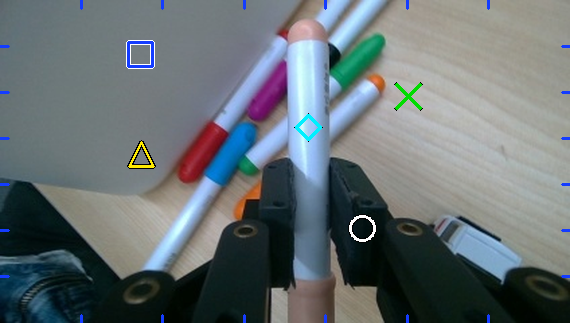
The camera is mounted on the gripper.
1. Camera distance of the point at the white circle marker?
73 millimeters.
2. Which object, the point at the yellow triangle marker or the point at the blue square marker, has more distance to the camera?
The point at the yellow triangle marker.
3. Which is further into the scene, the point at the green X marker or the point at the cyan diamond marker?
The point at the green X marker.
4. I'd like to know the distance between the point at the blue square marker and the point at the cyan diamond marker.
91 millimeters.
